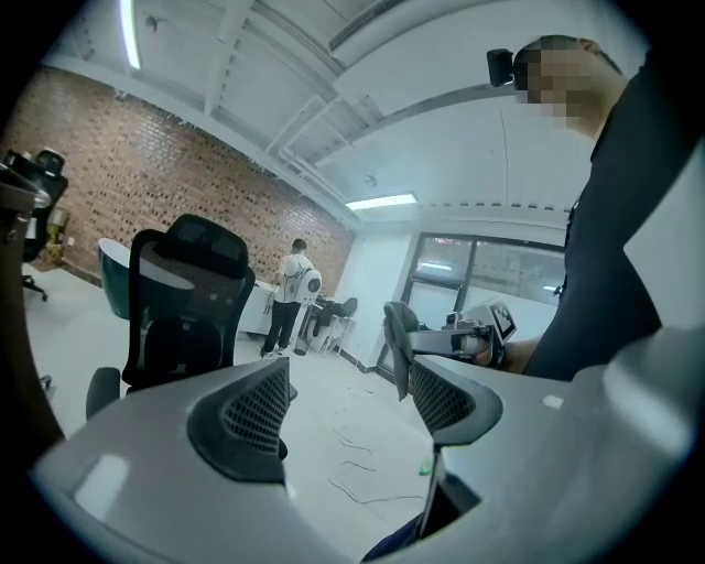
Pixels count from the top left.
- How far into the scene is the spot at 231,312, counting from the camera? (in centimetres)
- about 64.2 cm
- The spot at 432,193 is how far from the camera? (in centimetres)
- about 219.6 cm
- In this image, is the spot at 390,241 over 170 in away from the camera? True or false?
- false
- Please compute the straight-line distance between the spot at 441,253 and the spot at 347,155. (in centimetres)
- about 212.2 cm
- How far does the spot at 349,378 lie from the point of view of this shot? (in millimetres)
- about 2177 mm
